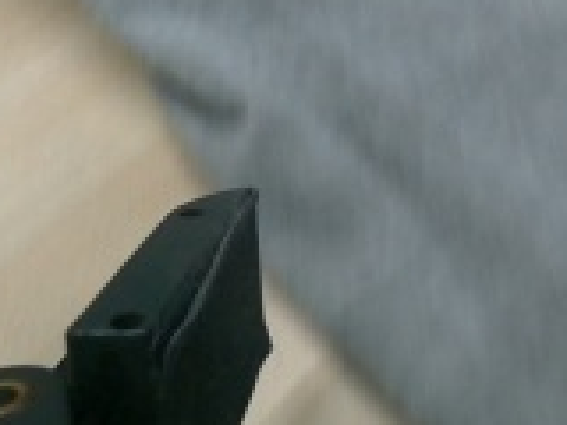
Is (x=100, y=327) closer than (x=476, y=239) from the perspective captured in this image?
Yes

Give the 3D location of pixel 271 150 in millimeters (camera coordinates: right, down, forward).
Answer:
(-2, -12, 152)

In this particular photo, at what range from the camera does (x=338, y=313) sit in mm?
135

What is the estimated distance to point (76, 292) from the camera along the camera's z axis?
14.5 cm

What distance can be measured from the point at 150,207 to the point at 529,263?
0.071m

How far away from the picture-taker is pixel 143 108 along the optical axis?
164 millimetres

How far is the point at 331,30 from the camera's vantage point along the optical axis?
0.545 feet

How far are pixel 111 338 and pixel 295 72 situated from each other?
0.334ft

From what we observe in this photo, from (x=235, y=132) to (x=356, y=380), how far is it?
0.055 m

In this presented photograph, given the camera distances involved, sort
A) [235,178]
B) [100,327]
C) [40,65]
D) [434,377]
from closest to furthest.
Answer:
[100,327] → [434,377] → [235,178] → [40,65]

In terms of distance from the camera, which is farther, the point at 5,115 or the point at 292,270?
the point at 5,115

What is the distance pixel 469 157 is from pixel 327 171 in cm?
2.8

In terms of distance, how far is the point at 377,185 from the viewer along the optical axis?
0.481ft

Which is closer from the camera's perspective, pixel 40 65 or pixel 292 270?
pixel 292 270

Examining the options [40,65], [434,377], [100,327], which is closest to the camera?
[100,327]

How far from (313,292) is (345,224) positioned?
1.4 cm

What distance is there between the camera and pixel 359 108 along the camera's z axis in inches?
6.10

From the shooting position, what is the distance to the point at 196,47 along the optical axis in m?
0.167

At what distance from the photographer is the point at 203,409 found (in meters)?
0.078

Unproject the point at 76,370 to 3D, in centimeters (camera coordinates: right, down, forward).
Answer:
(-1.7, 1.3, 7.0)

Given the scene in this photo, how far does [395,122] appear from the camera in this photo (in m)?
0.152

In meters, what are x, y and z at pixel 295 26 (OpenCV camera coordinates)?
(0.003, -0.040, 0.168)
